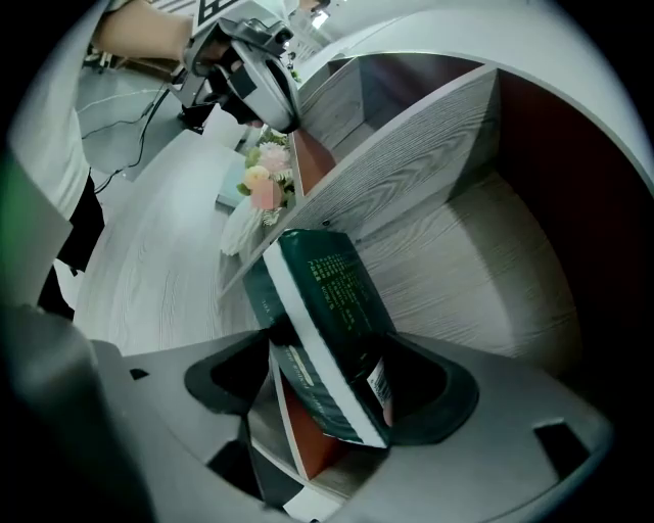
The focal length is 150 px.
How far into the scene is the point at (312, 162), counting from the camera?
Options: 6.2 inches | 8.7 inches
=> 8.7 inches
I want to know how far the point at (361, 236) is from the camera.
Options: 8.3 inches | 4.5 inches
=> 8.3 inches
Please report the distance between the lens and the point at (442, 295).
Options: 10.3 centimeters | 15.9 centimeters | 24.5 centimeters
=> 15.9 centimeters
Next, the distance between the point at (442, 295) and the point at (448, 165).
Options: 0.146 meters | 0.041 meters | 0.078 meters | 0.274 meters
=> 0.146 meters
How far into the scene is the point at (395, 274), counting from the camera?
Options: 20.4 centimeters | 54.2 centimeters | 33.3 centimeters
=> 20.4 centimeters
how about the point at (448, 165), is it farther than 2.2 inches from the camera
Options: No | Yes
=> Yes
